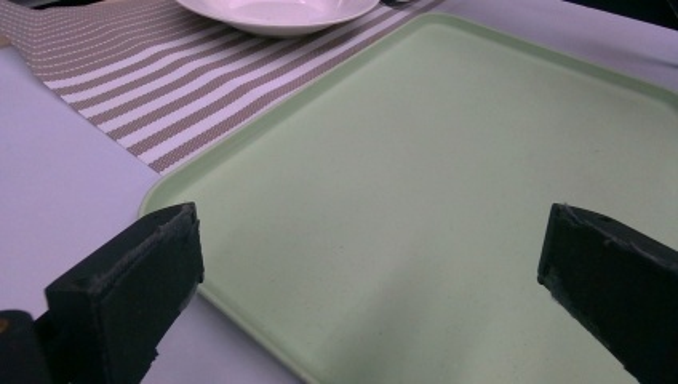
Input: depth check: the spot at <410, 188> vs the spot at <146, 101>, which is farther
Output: spot at <146, 101>
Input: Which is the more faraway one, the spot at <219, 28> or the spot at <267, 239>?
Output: spot at <219, 28>
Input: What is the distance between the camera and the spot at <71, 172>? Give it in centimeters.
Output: 21.0
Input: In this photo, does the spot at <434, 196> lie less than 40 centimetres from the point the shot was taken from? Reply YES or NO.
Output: YES
